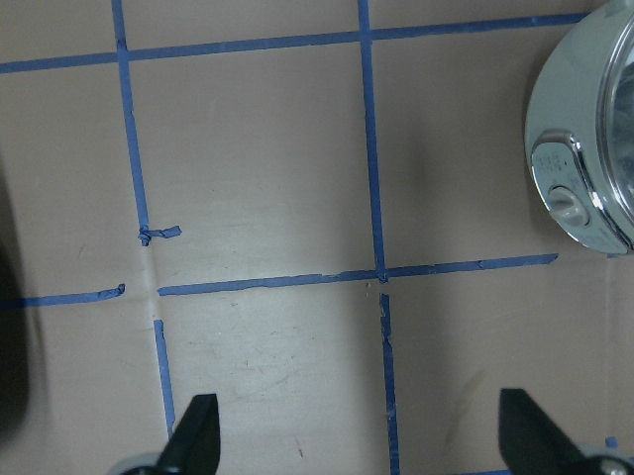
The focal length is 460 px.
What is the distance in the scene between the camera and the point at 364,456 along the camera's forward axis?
50.2 cm

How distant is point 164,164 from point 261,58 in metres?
0.14

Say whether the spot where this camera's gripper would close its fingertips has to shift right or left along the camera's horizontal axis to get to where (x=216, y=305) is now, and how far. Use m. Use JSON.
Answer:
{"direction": "left", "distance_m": 0.122}

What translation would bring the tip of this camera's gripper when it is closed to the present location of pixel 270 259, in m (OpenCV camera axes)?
(-0.064, -0.035, 0.314)

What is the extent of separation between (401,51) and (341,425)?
0.39m

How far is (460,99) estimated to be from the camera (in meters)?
0.45

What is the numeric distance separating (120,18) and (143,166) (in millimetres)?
144

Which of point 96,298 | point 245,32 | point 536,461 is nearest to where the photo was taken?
point 536,461

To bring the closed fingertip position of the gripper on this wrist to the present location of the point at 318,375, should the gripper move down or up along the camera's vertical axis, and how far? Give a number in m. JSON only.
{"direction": "down", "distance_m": 0.090}

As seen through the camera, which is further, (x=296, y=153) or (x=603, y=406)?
(x=603, y=406)

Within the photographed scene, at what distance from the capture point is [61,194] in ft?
1.52

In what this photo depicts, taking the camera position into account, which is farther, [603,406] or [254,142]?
[603,406]

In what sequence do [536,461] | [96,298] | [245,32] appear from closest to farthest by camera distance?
[536,461] → [245,32] → [96,298]

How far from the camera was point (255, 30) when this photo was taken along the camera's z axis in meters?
0.45

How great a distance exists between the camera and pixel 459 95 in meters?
0.45

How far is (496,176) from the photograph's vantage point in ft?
1.52

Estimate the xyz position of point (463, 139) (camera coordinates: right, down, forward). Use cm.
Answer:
(14.2, -9.8, 46.0)

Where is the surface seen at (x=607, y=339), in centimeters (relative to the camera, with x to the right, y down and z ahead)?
(30.5, 11.0, 48.6)

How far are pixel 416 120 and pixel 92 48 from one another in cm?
32.6

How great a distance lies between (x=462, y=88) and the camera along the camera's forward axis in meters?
0.45

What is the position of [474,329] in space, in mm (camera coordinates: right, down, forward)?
(161, 98, 484)

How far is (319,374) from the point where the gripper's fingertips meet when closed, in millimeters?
342

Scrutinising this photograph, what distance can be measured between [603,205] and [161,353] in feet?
1.44

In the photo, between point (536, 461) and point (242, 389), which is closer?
point (536, 461)

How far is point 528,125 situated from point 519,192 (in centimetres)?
6.9

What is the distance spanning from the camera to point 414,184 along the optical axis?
0.47 m

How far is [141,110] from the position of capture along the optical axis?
0.45 metres
